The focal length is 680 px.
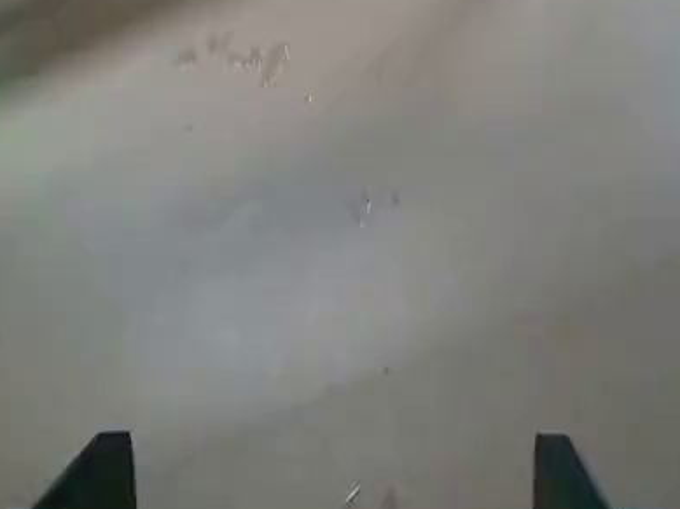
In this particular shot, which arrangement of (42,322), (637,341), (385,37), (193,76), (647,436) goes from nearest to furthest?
(647,436) → (637,341) → (42,322) → (385,37) → (193,76)

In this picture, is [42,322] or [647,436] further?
[42,322]

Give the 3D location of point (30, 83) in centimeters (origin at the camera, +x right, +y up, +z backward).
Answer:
(-38.9, 21.7, -85.7)

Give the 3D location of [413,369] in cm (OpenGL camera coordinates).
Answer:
(4.9, -7.6, -45.4)

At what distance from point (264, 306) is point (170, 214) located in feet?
0.518

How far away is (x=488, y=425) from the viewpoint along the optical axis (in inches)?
16.39

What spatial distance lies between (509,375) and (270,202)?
0.261m

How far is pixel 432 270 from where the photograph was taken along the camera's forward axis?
491 mm

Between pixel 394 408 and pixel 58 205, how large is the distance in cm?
43.0

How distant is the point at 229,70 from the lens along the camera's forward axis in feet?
2.358

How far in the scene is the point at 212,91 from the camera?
70.8cm

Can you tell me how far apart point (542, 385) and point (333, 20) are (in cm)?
45.7

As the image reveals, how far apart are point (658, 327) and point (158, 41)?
64.5 centimetres

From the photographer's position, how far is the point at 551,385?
0.414 meters

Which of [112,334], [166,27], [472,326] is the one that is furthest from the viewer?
[166,27]

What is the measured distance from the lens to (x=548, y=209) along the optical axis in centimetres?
48.3

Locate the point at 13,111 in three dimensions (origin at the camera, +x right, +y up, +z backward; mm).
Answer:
(-398, 176, -833)

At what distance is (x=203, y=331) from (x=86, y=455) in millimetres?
408

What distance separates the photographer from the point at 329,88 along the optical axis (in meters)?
0.644

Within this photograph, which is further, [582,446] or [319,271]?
[319,271]

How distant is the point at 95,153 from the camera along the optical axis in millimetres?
721

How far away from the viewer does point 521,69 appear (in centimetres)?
56.7
